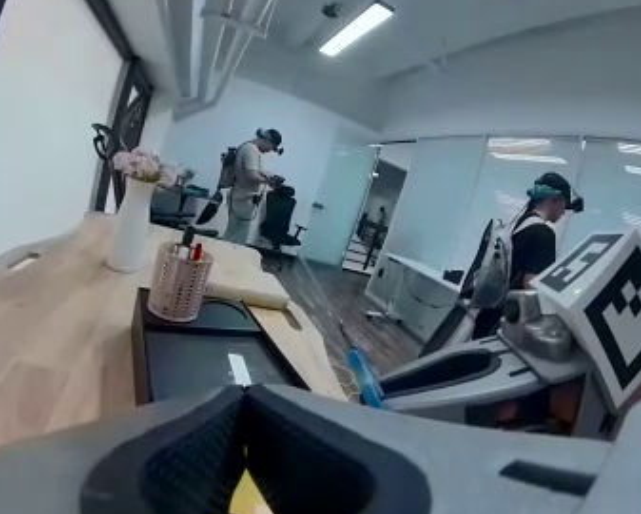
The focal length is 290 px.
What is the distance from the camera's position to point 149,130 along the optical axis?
2712mm

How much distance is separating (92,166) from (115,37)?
942 millimetres

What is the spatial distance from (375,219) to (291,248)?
59.55 inches

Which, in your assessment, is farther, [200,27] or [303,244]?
[303,244]

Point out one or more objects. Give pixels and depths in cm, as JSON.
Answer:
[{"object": "white vase", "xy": [128, 219], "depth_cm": 58.3}]

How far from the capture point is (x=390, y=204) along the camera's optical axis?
191.27 inches

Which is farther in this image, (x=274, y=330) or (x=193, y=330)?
(x=274, y=330)

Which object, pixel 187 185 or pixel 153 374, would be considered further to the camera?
pixel 187 185

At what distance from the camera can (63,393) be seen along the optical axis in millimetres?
240

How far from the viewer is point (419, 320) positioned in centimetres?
331.4

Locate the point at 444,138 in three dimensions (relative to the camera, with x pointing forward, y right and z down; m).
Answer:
(3.705, 1.687, -1.531)

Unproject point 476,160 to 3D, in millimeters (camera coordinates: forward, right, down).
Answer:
(3256, 1852, -1079)

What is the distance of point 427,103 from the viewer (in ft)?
12.94

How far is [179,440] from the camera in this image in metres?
0.06

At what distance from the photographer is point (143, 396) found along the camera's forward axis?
257 mm

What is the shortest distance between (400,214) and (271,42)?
320.8 centimetres

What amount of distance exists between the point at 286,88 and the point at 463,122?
2.54 metres

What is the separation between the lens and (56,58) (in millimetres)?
750
